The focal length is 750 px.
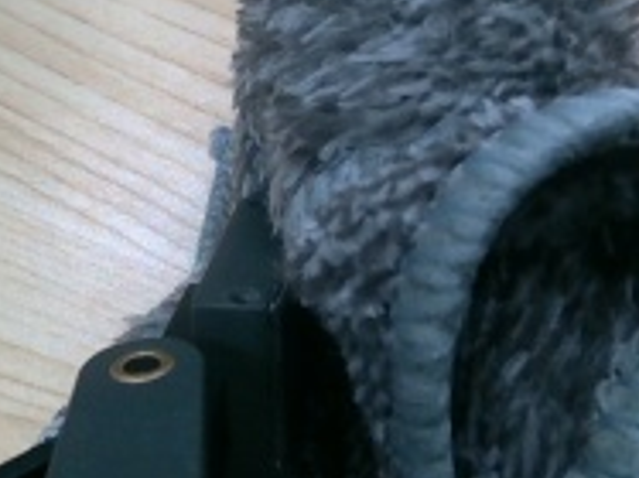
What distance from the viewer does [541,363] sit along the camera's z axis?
0.074 metres

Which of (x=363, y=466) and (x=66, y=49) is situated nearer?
(x=363, y=466)

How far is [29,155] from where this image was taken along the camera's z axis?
15.2 cm

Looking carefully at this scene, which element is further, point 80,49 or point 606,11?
point 80,49

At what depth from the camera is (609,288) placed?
73 mm

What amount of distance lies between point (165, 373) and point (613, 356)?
43 millimetres

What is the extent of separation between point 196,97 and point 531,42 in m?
0.092

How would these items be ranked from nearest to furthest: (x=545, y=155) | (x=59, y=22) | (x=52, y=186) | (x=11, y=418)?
(x=545, y=155), (x=11, y=418), (x=52, y=186), (x=59, y=22)

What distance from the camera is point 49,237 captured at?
0.141 m

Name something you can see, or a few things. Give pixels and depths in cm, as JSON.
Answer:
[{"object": "grey fluffy cloth", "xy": [463, 97], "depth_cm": 7.2}]

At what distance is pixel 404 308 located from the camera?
0.067 m

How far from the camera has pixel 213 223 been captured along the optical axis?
0.439 ft

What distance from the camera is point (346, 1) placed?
0.260 feet

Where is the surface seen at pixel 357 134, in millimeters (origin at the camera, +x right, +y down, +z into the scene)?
(4, -11, 75)

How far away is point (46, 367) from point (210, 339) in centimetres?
6.5

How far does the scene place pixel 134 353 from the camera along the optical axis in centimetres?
7.1

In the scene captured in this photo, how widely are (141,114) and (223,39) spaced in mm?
24

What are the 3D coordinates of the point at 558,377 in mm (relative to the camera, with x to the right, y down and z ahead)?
(24, 14, 73)
